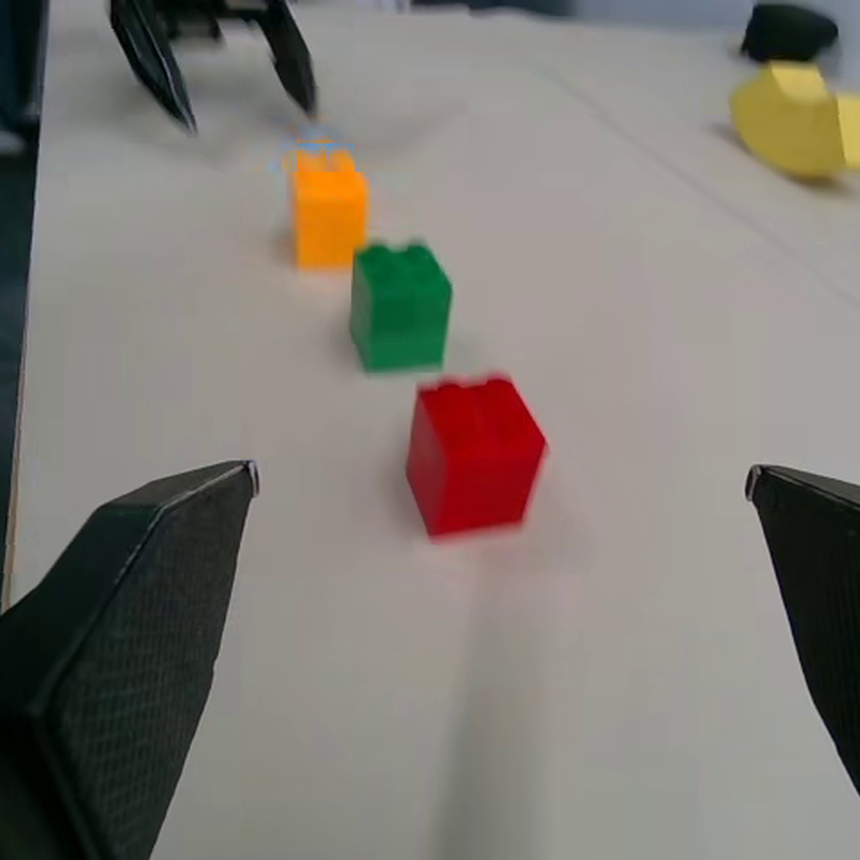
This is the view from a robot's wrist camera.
Q1. A speaker who always confuses left and right asks for 'the right one' of the red cube at (475,438) and the orange-yellow cube at (328,187) in this picture. Which do they actually want, the orange-yellow cube at (328,187) or the red cube at (475,438)?
A1. The orange-yellow cube.

Q2. For a time-of-flight sensor at the lens, would the orange-yellow cube at (328,187) or the red cube at (475,438) return its echo later? Answer the orange-yellow cube at (328,187) or the red cube at (475,438).
A2. The orange-yellow cube.

Q3. If a box is put right beside the orange-yellow cube at (328,187) on its right-hand side in the picture, is it horizontally closer to the red cube at (475,438) than the orange-yellow cube at (328,187) is?
A3. Yes.

